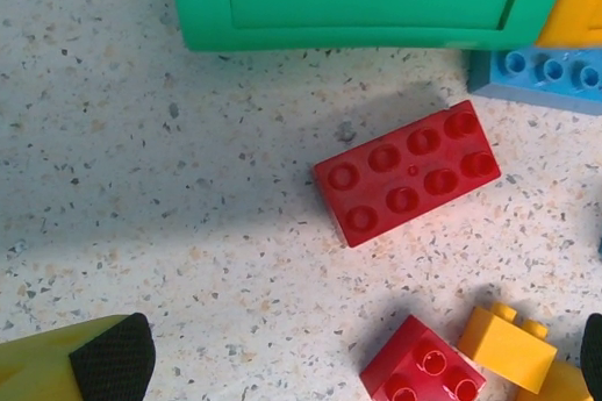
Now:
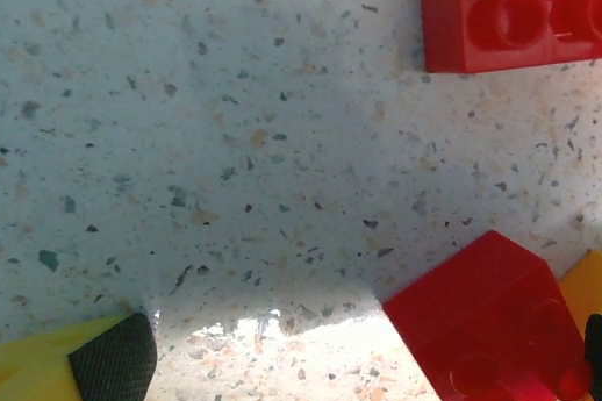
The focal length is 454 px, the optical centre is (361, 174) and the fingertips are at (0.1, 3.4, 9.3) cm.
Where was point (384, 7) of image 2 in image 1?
[309, 220]
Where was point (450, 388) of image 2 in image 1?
out of view
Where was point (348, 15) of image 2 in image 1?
[292, 230]
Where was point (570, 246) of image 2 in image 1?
[461, 309]
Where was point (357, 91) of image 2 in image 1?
[309, 265]
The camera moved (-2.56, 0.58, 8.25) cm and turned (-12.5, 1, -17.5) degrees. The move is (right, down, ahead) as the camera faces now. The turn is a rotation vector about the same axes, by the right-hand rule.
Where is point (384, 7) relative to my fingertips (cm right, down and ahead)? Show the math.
Same point in image 1: (309, 220)
Lens distortion: small
Corrected for the turn = (309, 220) rotated by (12.5, -1, 17.5) degrees = (304, 103)
Parallax in y = 103 - 7 = 96 px
Pixels from centre = 103 - 174 = -71 px
Depth = (focal length * move down - pixels from centre * move ahead) / parallax = (454 * 0.58 - (-71) * 8.25) / 96 = (263.32 - (-585.75)) / 96 = 849.07 / 96 = 8.8 cm
Right of the camera = (x - centre x) * depth / focal length = (384 - 361) * 8.8 / 454 = 0.4 cm
Down from the camera = (y - centre y) * depth / focal length = (7 - 174) * 8.8 / 454 = -3.2 cm
From the fingertips = (right, down, depth) - fingertips = (0.4, -3.2, 8.8) - (0.1, 3.4, 9.3) = (0.3, -6.6, -0.5) cm
Between the fingers? no
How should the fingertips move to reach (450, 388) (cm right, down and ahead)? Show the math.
Same point in image 1: out of view, so can't triangulate
Depth by eye ~ 8.8 cm
Right of the camera = (x - centre x) * depth / focal length = (450 - 361) * 8.8 / 454 = 1.7 cm
Down from the camera = (y - centre y) * depth / focal length = (388 - 174) * 8.8 / 454 = 4.1 cm
From the fingertips = (right, down, depth) - fingertips = (1.7, 4.1, 8.8) - (0.1, 3.4, 9.3) = (1.6, 0.7, -0.5) cm
Between the fingers? yes
